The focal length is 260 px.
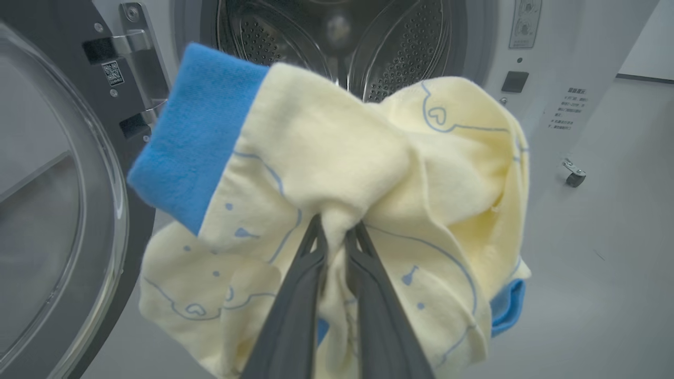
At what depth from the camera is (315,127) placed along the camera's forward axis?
93 millimetres

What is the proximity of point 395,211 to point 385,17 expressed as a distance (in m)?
0.551

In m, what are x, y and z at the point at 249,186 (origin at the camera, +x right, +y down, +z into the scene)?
(-0.032, 0.001, 0.096)

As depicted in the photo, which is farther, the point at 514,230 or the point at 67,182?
the point at 67,182

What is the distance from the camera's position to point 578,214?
805mm

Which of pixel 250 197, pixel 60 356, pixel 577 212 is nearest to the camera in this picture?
pixel 250 197

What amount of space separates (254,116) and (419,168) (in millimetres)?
60

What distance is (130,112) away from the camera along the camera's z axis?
25.2 centimetres

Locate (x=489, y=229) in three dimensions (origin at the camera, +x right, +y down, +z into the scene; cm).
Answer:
(6.7, 2.0, 11.3)

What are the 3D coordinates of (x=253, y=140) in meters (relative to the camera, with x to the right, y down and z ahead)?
(-0.029, -0.015, 0.090)

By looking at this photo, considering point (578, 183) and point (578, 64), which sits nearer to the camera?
point (578, 64)

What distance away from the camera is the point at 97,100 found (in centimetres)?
21.5

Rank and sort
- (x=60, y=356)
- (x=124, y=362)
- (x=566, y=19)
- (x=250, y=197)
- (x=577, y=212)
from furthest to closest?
(x=577, y=212) → (x=124, y=362) → (x=566, y=19) → (x=60, y=356) → (x=250, y=197)

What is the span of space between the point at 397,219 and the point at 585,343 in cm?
69.6

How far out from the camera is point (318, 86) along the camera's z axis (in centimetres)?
9.1

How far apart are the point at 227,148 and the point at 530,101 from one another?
0.320 m

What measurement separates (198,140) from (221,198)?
0.073 ft

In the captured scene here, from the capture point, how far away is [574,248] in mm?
694

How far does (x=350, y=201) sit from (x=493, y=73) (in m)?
0.268

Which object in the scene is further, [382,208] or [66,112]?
[66,112]

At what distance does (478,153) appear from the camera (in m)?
0.112

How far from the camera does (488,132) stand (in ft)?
0.366

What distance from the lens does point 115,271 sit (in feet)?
0.636
